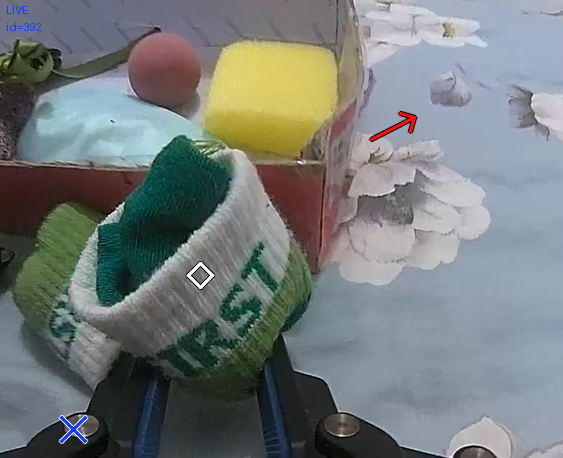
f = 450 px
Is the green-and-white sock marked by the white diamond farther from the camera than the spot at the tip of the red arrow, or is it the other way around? spot at the tip of the red arrow
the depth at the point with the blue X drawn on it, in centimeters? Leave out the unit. 7.0
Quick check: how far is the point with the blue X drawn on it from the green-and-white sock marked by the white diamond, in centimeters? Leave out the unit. 3.9
